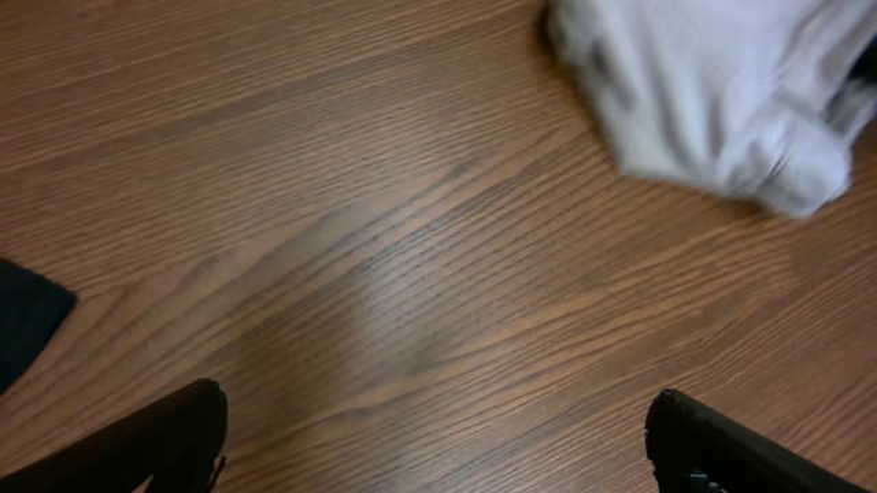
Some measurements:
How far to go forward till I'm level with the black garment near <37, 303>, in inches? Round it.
6 inches
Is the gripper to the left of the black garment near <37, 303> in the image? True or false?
false
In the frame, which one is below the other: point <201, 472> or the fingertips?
point <201, 472>
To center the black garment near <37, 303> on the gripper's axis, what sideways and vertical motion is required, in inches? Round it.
left 9 inches and down 3 inches
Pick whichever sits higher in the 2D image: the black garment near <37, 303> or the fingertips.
the black garment near <37, 303>
